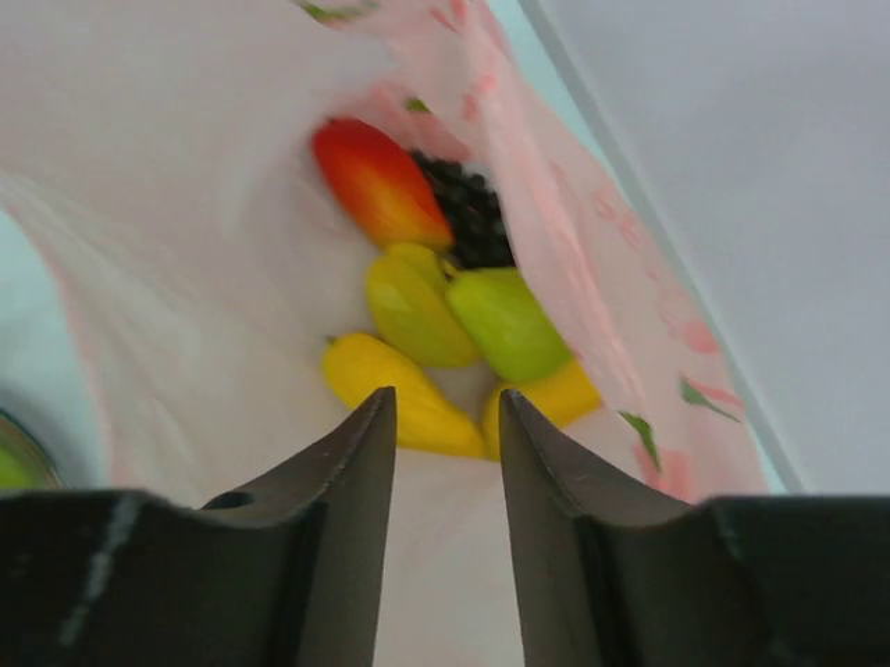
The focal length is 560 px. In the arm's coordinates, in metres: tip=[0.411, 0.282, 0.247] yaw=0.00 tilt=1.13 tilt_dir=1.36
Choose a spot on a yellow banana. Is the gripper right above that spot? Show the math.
Yellow banana: pixel (370, 364)
Spot straight below the gripper: (299, 418)
Gap right in the picture ≈ 0.035 m
Gap up in the picture ≈ 0.032 m
Picture right, in the arm's axes = (cos(yaw), sin(yaw)) = (cos(0.00), sin(0.00)) = (1.000, 0.000)
Picture up, in the arm's axes = (-sin(yaw), cos(yaw)) = (0.000, 1.000)
Move = gap right × picture right + gap up × picture up = 0.035 × (1.000, 0.000) + 0.032 × (0.000, 1.000) = (0.035, 0.032) m
Target = tip + move = (0.411, 0.282) + (0.035, 0.032) = (0.446, 0.314) m
Length of the move = √(0.035² + 0.032²) = 0.047 m
Lined up (within 0.02 m)? 0.047 ≥ 0.02, so no
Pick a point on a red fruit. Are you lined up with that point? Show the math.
Red fruit: pixel (373, 182)
Spot straight below the gripper: (299, 418)
Gap right in the picture ≈ 0.034 m
Gap up in the picture ≈ 0.153 m
Picture right, in the arm's axes = (cos(yaw), sin(yaw)) = (cos(0.00), sin(0.00)) = (1.000, 0.000)
Picture up, in the arm's axes = (-sin(yaw), cos(yaw)) = (0.000, 1.000)
Move = gap right × picture right + gap up × picture up = 0.034 × (1.000, 0.000) + 0.153 × (0.000, 1.000) = (0.034, 0.153) m
Target = tip + move = (0.411, 0.282) + (0.034, 0.153) = (0.445, 0.435) m
Length of the move = √(0.034² + 0.153²) = 0.157 m
Lined up (within 0.02 m)? 0.157 ≥ 0.02, so no
